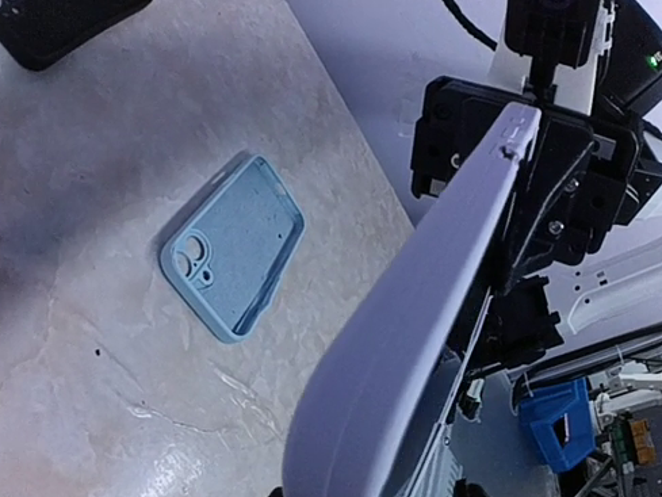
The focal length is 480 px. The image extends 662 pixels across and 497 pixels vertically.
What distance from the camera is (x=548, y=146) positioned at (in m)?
0.164

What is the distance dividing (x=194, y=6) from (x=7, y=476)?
39.4cm

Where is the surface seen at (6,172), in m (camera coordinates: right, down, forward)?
(-0.159, -0.038, 0.195)

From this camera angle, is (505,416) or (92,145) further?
(505,416)

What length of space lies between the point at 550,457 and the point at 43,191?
87.6cm

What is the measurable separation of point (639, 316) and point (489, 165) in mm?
773

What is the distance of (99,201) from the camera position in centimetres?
24.1

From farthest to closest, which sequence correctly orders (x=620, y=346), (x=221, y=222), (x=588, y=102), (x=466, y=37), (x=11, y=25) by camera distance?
(x=620, y=346) → (x=466, y=37) → (x=221, y=222) → (x=11, y=25) → (x=588, y=102)

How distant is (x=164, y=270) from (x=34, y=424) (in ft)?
0.382

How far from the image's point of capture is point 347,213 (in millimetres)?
500

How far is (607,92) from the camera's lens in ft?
0.754

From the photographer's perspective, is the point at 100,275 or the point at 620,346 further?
the point at 620,346

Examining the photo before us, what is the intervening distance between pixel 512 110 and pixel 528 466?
0.782 m

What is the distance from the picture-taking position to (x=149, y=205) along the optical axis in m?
0.273

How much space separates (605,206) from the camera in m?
0.189

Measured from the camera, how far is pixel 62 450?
0.172 meters

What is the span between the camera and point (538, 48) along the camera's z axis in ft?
0.532

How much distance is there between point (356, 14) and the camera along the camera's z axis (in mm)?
620

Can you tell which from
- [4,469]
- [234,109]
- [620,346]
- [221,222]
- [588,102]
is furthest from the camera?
[620,346]

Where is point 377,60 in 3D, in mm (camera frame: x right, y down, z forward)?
(62, -268, 645)

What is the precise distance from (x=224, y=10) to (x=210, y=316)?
322 mm

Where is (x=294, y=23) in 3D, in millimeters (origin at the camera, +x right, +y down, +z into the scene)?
(-51, -292, 577)

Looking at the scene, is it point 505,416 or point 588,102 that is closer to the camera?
point 588,102
